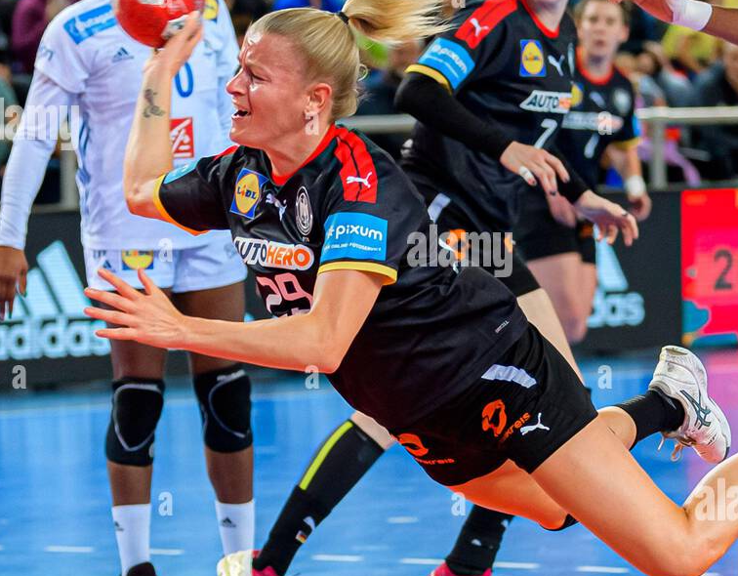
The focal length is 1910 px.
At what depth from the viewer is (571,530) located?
26.1 feet

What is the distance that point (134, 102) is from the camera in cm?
661

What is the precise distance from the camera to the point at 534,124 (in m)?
6.71

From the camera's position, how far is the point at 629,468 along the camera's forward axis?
4.86 meters

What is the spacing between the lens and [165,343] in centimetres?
415

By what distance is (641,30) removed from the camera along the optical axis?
15.6m

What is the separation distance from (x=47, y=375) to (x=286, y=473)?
295 cm

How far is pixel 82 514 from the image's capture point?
835 centimetres

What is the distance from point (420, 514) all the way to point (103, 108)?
2.60m

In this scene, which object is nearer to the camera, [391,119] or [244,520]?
[244,520]

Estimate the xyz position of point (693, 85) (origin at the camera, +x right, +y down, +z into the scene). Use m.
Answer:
(2.45, -1.53, 14.30)

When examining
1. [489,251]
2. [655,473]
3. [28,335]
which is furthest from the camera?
[28,335]

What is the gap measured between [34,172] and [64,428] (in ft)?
13.7

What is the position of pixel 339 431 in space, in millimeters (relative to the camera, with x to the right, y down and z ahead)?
(-99, 478, 6381)

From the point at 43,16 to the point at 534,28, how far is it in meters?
6.82

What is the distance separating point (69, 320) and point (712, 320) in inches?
175

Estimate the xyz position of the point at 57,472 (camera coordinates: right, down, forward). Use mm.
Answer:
(-1508, 891, 9313)

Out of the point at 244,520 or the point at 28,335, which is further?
the point at 28,335

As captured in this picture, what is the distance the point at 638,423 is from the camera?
5312 mm

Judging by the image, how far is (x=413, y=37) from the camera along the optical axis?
491cm

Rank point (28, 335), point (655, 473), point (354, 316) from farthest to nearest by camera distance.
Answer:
1. point (28, 335)
2. point (655, 473)
3. point (354, 316)

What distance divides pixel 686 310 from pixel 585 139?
4838 millimetres

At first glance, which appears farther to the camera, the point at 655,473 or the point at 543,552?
the point at 655,473
